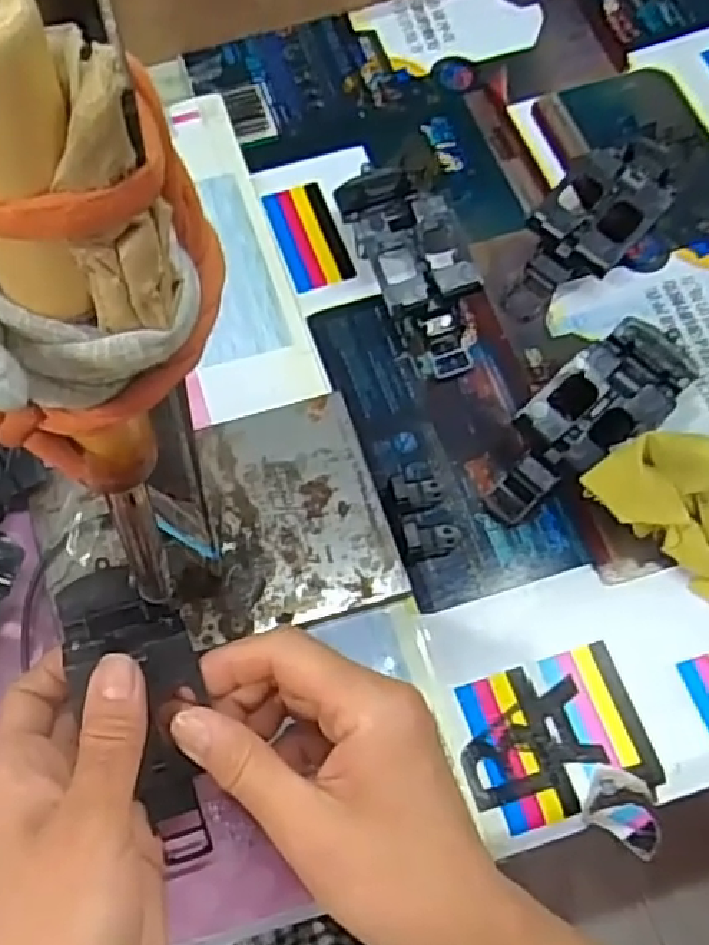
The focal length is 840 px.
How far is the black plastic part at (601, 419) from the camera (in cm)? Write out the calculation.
Edge pixels: (482, 501), (688, 354)
Actual size ≈ 11.3 cm
Size in pixels = √((688 − 482)² + (501 − 354)²) = 253 px
Depth = focal length × actual size / size in pixels = 840 × 11.3 / 253 = 37.5 cm
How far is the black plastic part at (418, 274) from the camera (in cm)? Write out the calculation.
Edge pixels: (370, 167), (468, 372)
Actual size ≈ 10.8 cm
Size in pixels = √((468 − 370)² + (372 − 167)²) = 227 px
Depth = focal length × actual size / size in pixels = 840 × 10.8 / 227 = 40.0 cm
